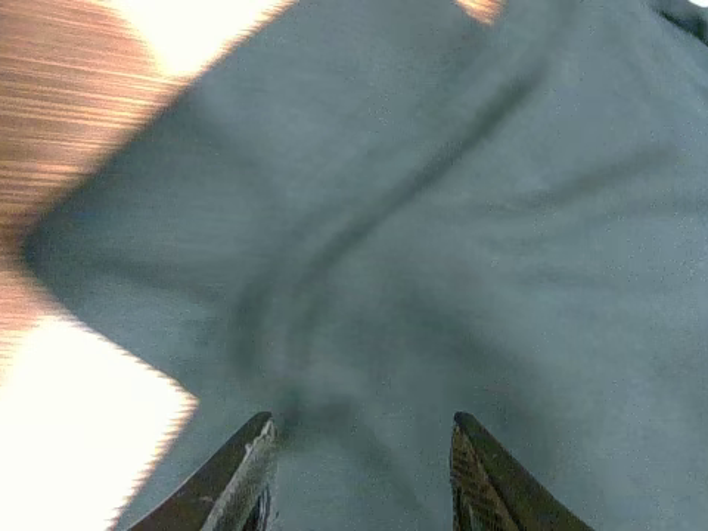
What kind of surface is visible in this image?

A brown wood-grained surface

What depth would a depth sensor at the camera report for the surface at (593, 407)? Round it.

approximately 22 cm

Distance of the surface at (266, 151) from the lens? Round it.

approximately 18 cm

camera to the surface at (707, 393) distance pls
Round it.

approximately 24 cm

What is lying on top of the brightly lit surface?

A dark blue-grey piece of fabric is lying on the surface.

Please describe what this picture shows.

A dark blue-grey piece of fabric, possibly a garment, lies spread with soft wrinkles on a wood-grained surface, with the two tips of a gripper visible at the bottom edge.

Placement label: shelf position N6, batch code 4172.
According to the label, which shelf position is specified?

The specified shelf position is N6.

